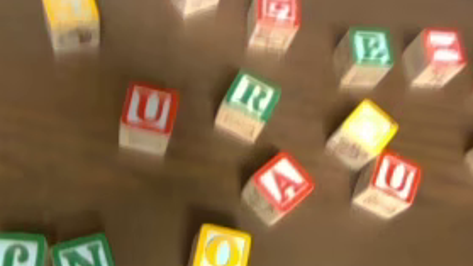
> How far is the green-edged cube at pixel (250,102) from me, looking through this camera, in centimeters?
34.7 cm.
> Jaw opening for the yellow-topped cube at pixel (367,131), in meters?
0.041 m.
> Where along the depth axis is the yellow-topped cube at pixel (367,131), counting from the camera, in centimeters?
36.0 cm.
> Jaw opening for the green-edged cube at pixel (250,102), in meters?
0.030 m.
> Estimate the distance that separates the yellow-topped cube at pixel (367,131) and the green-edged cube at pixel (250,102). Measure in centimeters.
7.9 cm.
